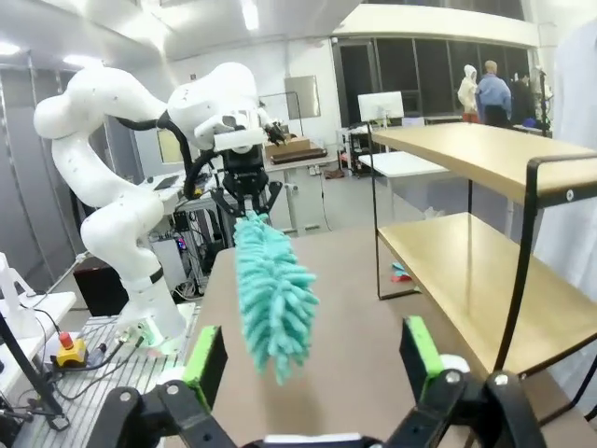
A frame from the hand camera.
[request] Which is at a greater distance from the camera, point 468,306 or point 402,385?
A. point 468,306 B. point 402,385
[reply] B
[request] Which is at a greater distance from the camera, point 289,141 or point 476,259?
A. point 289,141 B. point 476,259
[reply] A
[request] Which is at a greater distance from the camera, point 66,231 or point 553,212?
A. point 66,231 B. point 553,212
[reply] A
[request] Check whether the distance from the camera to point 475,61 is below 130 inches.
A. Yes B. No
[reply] B
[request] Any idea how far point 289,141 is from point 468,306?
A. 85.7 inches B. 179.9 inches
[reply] A
